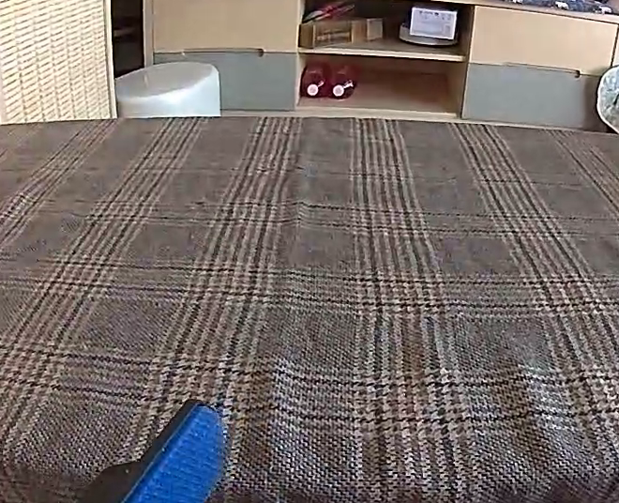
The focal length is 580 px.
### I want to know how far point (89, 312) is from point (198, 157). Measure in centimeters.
26.6 cm

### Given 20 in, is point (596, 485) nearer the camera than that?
Yes

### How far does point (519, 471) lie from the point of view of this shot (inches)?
10.1 in

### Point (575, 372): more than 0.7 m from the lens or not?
No

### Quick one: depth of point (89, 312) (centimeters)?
37.9 cm

